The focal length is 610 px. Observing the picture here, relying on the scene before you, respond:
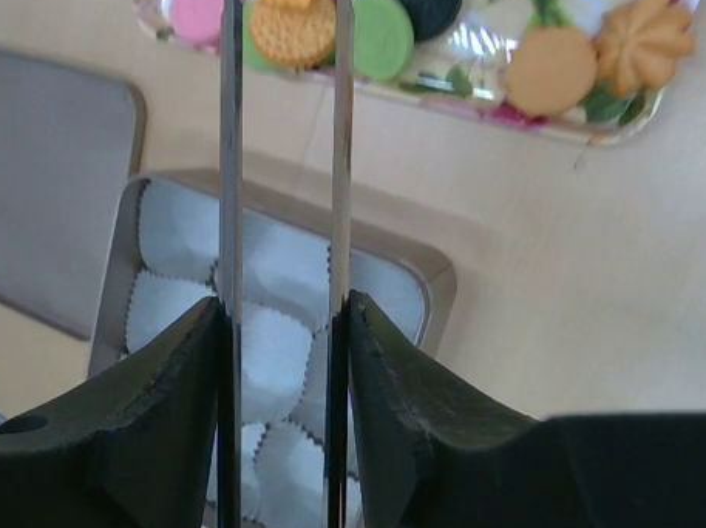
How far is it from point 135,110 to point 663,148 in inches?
11.75

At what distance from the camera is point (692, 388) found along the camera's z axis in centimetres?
29.3

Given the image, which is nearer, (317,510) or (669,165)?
(669,165)

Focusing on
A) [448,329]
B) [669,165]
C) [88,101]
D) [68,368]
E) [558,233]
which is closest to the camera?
[669,165]

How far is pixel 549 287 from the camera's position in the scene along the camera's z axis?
1.016 ft

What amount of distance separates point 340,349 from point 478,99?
206 mm

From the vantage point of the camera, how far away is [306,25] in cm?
30.7

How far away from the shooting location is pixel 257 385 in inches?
14.20

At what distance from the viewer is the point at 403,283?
0.32 metres

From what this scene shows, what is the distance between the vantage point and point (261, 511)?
35.8cm

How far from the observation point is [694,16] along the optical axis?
26.7cm

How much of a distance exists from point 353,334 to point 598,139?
7.97 inches

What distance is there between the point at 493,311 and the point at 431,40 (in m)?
0.14

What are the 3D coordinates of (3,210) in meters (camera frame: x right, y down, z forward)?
(-0.268, -0.040, 0.445)

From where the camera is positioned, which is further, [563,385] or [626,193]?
[563,385]

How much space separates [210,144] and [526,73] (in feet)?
0.62

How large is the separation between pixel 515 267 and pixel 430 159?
0.230ft

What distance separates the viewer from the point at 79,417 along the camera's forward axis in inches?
2.96

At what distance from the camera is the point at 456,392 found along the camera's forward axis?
0.09 metres

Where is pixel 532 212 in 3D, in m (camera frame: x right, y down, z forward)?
(0.088, -0.026, 0.307)

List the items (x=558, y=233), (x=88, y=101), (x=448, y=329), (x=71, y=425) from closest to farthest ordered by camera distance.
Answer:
(x=71, y=425) → (x=558, y=233) → (x=448, y=329) → (x=88, y=101)

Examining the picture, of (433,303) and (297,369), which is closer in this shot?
(433,303)

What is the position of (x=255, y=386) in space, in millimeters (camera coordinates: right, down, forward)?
(-58, 72, 361)
